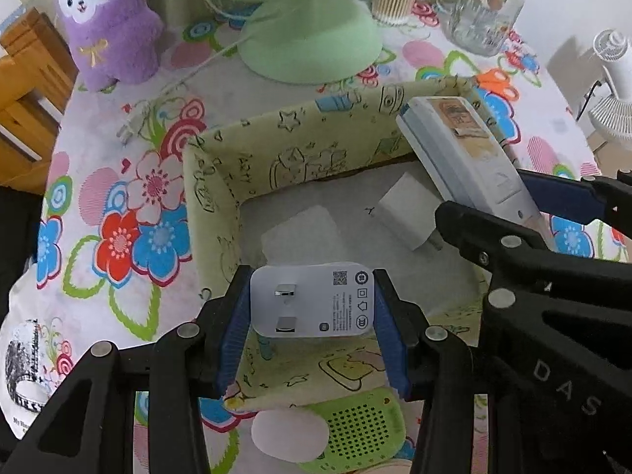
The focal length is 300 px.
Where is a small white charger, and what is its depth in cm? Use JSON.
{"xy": [409, 214], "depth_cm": 21.2}
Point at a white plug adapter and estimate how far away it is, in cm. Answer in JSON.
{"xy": [312, 301], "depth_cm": 10.5}
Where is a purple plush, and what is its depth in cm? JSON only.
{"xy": [106, 6], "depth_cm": 22.0}
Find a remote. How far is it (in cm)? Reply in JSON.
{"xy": [463, 158], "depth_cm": 11.2}
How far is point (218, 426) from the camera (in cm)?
18.1
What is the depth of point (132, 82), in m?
0.313
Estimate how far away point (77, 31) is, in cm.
22.7
